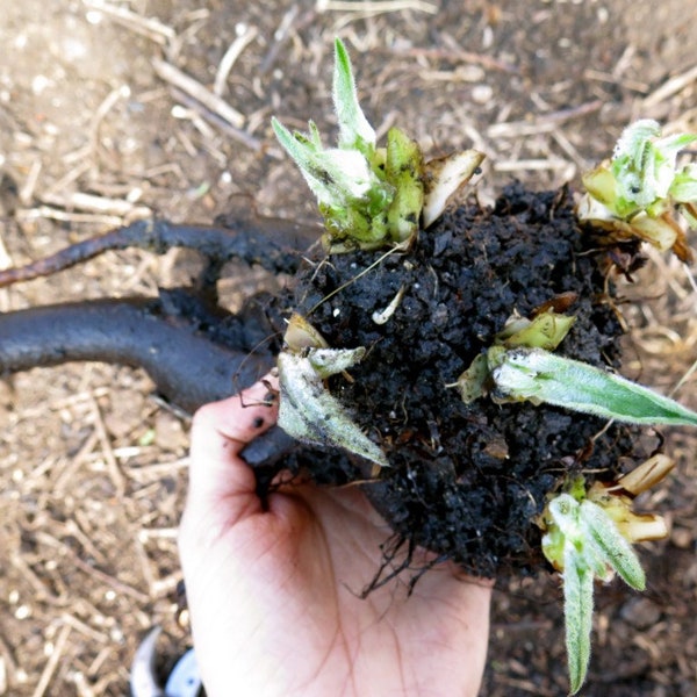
Q1. camera to the fuzzy green leaf located at column 577, row 616 distance pls
A1. Measured from the camera, the fuzzy green leaf located at column 577, row 616 is 25.9 cm away.

Q2. Is it the green shoot located at column 372, row 173 or the twig located at column 455, row 57 that's closer to the camera?
A2. Of the green shoot located at column 372, row 173 and the twig located at column 455, row 57, the shallower in depth is the green shoot.

Q3. The soil clump — depth?
A3. The depth of the soil clump is 28.4 cm.

